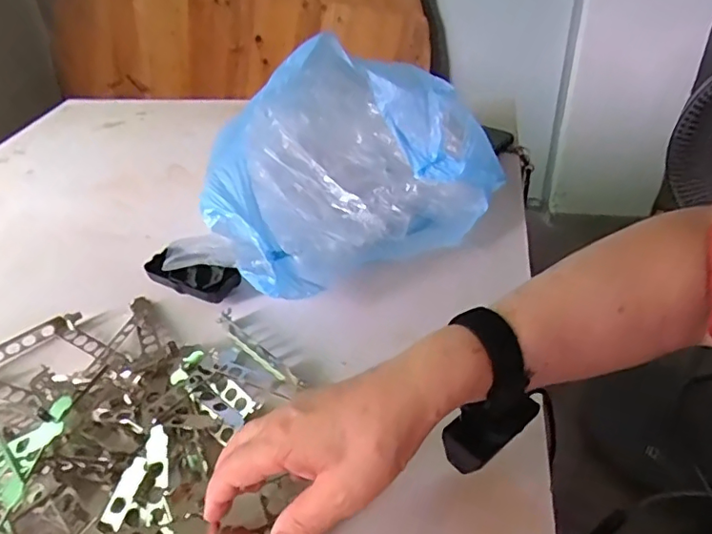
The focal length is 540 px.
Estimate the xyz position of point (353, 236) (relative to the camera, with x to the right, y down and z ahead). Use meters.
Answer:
(-0.003, -0.032, 0.564)

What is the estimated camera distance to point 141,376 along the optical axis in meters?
0.488

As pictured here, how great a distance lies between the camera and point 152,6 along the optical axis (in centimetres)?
150.2

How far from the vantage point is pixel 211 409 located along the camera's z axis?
1.532 ft

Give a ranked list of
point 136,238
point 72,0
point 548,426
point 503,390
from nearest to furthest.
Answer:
point 503,390, point 548,426, point 136,238, point 72,0

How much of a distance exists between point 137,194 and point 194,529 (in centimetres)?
55.6

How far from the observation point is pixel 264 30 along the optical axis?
1.540 meters

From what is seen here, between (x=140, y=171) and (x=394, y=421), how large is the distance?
69.5 cm

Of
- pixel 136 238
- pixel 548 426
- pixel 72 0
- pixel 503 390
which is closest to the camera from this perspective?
pixel 503 390

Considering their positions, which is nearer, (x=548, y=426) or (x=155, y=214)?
(x=548, y=426)

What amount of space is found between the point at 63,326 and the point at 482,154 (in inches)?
18.53

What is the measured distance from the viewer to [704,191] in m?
0.831

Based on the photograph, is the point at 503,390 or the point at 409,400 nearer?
the point at 409,400

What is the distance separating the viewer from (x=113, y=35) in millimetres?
1523

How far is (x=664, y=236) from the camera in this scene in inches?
14.10

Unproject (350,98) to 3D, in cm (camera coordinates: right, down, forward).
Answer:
(-0.7, -21.1, 67.9)

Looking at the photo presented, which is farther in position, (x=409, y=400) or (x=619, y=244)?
(x=619, y=244)

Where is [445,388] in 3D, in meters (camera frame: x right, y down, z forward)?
(0.050, 0.068, 0.305)

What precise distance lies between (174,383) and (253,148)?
28.0 cm

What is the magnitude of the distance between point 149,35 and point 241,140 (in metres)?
1.135

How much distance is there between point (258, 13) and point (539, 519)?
58.80 inches

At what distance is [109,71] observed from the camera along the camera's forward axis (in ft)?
5.119

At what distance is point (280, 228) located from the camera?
0.579 meters
